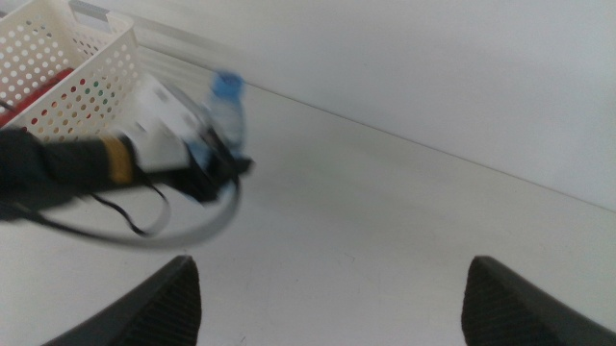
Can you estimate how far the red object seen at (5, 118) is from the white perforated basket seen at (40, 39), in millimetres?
129
